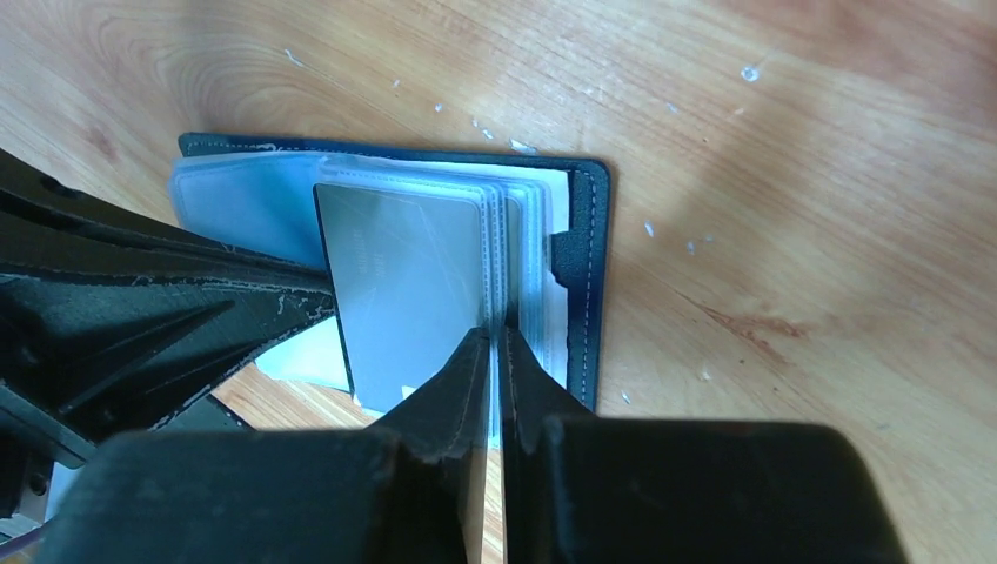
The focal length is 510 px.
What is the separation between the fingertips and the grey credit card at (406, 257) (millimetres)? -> My estimate: 32 millimetres.
